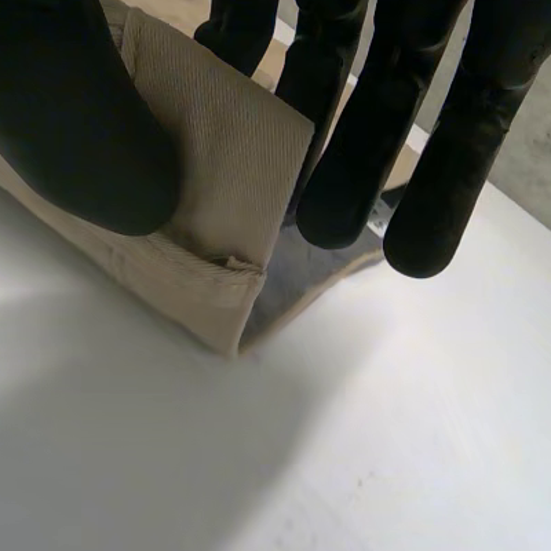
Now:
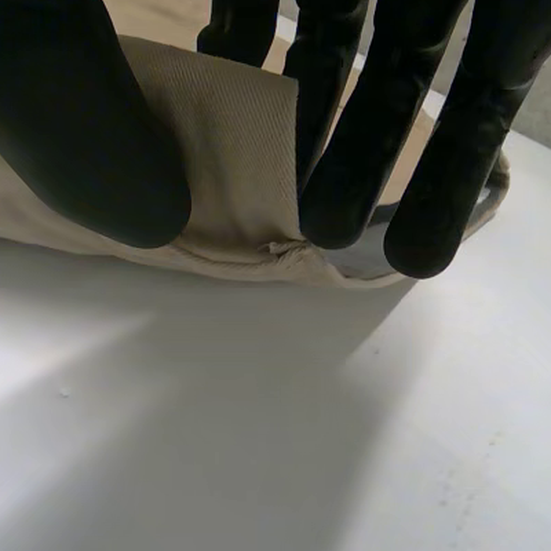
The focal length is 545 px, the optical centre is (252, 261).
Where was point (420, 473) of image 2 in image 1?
[264, 504]
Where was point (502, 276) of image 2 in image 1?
[424, 308]
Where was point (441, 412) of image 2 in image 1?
[310, 439]
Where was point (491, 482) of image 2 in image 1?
[344, 528]
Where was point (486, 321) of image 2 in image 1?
[393, 351]
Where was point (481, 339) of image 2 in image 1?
[381, 369]
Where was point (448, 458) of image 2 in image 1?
[302, 492]
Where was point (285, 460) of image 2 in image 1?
[100, 463]
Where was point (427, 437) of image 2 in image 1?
[285, 464]
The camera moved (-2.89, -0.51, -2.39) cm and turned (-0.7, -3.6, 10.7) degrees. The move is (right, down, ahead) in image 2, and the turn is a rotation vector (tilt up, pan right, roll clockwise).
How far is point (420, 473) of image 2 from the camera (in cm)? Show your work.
In image 1: (264, 504)
Lens distortion: small
With the camera's turn undone = (264, 504) rotated by (0.7, 3.6, -10.7) degrees = (342, 488)
Parallax in x = 342 − 420 = -78 px
Pixels from centre = 342 − 252 = 90 px
Depth = (focal length × move right − pixels from centre × move ahead) ÷ parallax = (545 × (-2.89) − 90 × (-2.39)) ÷ (-78) = (-1575.05 − (-215.1)) ÷ (-78) = -1359.95 ÷ (-78) = 17.4 cm
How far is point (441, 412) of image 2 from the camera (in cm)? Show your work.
In image 1: (310, 439)
Lens distortion: small
With the camera's turn undone = (310, 439) rotated by (0.7, 3.6, -10.7) degrees = (376, 416)
Parallax in x = 376 − 441 = -65 px
Pixels from centre = 376 − 252 = 124 px
Depth = (focal length × move right − pixels from centre × move ahead) ÷ parallax = (545 × (-2.89) − 124 × (-2.39)) ÷ (-65) = (-1575.05 − (-296.36)) ÷ (-65) = -1278.69 ÷ (-65) = 19.7 cm
